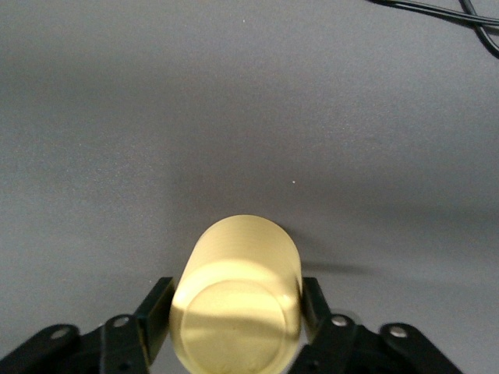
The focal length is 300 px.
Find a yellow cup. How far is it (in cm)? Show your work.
Location: (235, 313)
Opposite edges: (175, 294), (300, 294)
Size in the image = 300 − 175 = 125 px
Actual size ≈ 5.6 cm
Depth = focal length × actual size / size in the image = 300 × 5.6 / 125 = 13.4 cm
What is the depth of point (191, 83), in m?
0.21
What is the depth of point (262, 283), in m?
0.13
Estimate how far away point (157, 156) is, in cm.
21.0
